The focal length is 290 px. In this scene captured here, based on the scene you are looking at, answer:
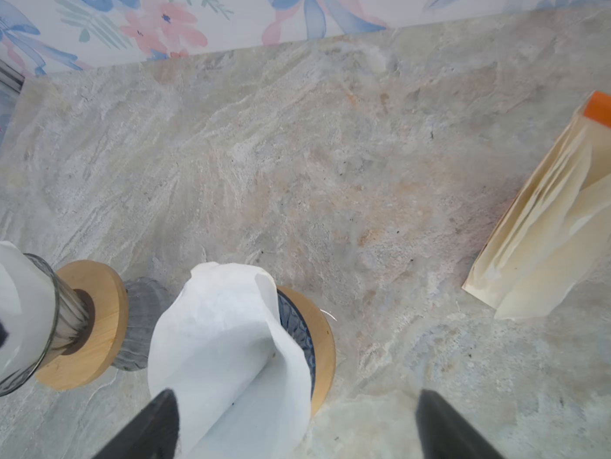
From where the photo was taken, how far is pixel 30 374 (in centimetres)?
22.3

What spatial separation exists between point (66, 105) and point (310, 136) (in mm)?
498

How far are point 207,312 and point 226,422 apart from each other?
6.5 centimetres

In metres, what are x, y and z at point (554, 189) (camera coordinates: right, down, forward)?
(0.179, -0.027, 0.217)

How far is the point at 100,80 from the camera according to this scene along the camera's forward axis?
1.807 feet

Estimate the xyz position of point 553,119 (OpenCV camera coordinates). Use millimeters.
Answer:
(274, -114, 337)

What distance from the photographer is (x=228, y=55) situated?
19.07 inches

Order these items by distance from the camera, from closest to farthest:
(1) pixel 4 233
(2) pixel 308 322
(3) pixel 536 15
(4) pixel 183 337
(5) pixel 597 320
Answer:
(4) pixel 183 337
(2) pixel 308 322
(5) pixel 597 320
(3) pixel 536 15
(1) pixel 4 233

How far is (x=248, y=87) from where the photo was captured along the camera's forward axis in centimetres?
45.6

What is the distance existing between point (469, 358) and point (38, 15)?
2.568ft

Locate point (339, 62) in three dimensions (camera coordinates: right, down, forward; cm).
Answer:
(4.7, -22.2, 42.7)

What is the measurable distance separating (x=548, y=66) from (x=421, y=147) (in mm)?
165

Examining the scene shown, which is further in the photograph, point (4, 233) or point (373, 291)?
point (4, 233)

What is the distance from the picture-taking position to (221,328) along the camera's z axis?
7.72 inches

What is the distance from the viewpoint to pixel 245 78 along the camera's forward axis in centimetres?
46.2

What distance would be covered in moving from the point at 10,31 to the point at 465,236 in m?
0.81

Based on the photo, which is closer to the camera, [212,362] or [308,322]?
[212,362]

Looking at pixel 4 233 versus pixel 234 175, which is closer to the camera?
pixel 234 175

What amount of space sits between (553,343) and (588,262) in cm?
11.3

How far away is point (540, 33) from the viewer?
14.45 inches

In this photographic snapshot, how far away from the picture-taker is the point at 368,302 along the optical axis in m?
0.33

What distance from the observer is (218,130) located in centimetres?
44.9

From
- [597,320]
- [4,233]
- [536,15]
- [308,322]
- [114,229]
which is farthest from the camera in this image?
[4,233]
